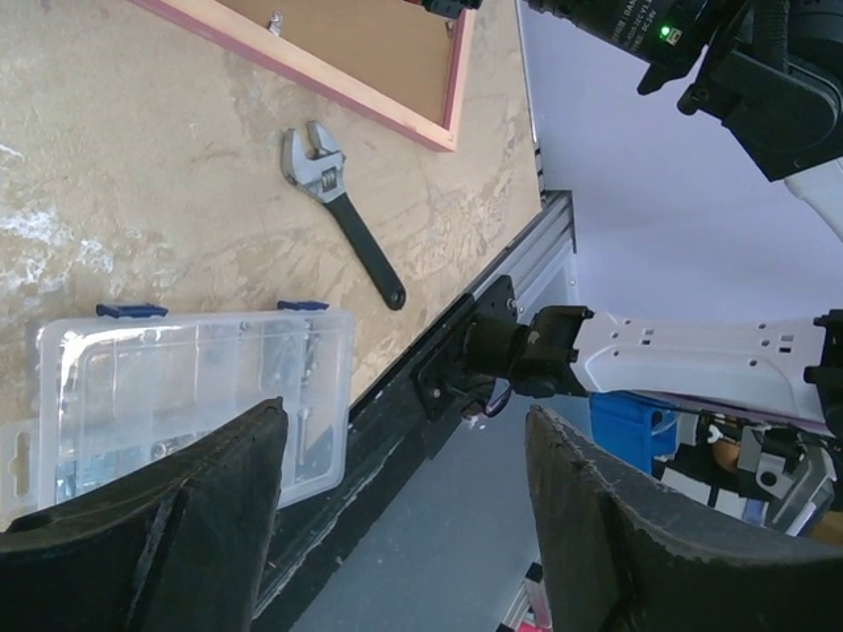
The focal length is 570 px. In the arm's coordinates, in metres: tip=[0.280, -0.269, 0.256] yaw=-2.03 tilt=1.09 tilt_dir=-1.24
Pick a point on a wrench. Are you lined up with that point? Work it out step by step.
Wrench: pixel (340, 216)
Going straight down, the gripper lands at: (76, 329)
Gap right in the image ≈ 0.207 m
Gap up in the image ≈ 0.057 m
Image right, in the arm's axes = (cos(yaw), sin(yaw)) = (cos(-2.03), sin(-2.03)) = (-0.443, -0.896)
Image up, in the arm's axes = (-sin(yaw), cos(yaw)) = (0.896, -0.443)
Move = gap right × image right + gap up × image up = 0.207 × (-0.443, -0.896) + 0.057 × (0.896, -0.443) = (-0.041, -0.211) m
Target = tip + move = (0.280, -0.269) + (-0.041, -0.211) = (0.239, -0.480) m
Length of the move = √((-0.041)² + (-0.211)²) = 0.215 m
Lined up (within 0.02 m)? 0.215 ≥ 0.02, so no
